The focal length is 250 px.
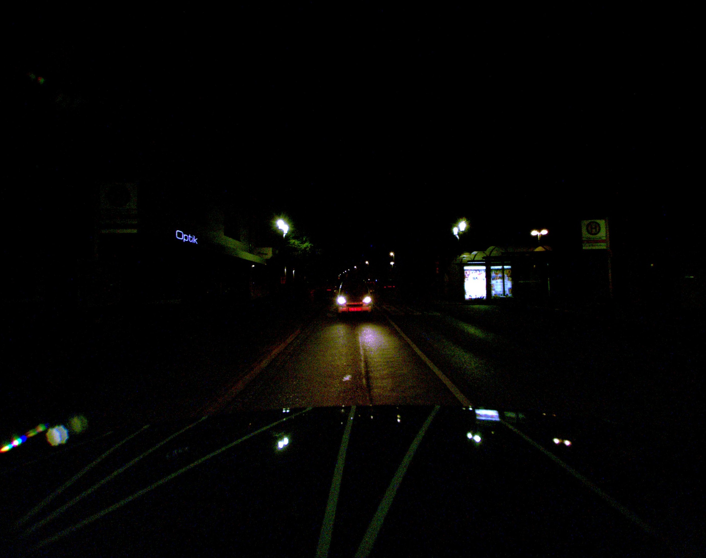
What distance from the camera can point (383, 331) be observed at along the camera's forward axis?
791cm

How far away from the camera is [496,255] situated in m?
10.8

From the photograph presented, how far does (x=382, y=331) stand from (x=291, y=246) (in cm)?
1201

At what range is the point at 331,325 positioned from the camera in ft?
30.2

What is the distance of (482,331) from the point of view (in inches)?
320

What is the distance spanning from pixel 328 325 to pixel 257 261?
32.5ft

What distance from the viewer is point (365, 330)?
27.0 feet

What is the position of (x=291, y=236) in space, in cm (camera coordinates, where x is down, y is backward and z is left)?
(-318, -1760, 447)

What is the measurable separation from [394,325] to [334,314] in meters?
3.91

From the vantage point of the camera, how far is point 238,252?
13953 millimetres

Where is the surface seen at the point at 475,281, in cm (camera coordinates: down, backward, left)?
(-4, -1378, -674)

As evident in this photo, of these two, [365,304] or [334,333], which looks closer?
[334,333]

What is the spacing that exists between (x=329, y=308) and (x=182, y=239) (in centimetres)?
820

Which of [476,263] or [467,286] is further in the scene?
[467,286]

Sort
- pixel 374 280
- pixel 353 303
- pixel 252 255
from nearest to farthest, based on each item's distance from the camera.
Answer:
pixel 353 303
pixel 252 255
pixel 374 280

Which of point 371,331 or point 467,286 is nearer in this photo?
point 371,331

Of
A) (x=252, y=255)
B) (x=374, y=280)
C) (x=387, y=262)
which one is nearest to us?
(x=252, y=255)

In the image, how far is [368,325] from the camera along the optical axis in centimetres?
900

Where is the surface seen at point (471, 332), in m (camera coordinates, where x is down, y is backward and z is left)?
(1.60, -7.85, -3.72)

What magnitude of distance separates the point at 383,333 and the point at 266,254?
13.7 meters

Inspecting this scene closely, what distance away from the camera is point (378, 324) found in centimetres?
906

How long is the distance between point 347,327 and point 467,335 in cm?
382

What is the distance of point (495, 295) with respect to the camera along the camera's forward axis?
63.2 ft
